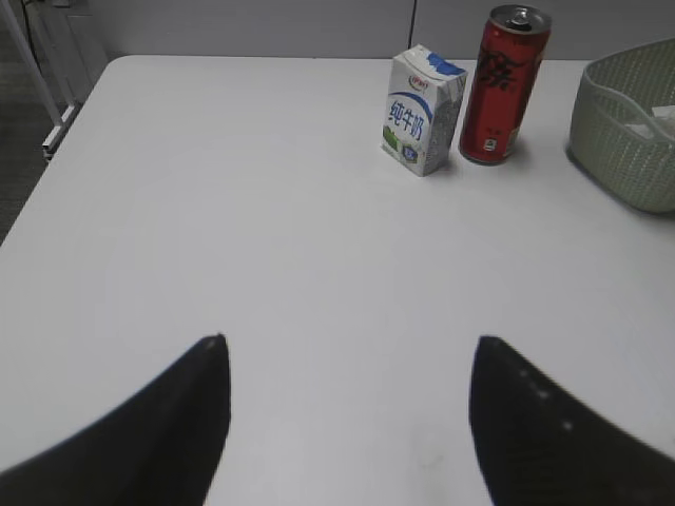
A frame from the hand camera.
Between pixel (88,328) and pixel (507,189), which is further from where the shot was taken?
pixel (507,189)

Distance of pixel (329,354) from the lens?
37.3 centimeters

Find out if pixel (434,196) is farther than 23 centimeters from the camera
(Y/N)
Y

Is it pixel (87,234) or pixel (146,411) that's farther from the camera?
pixel (87,234)

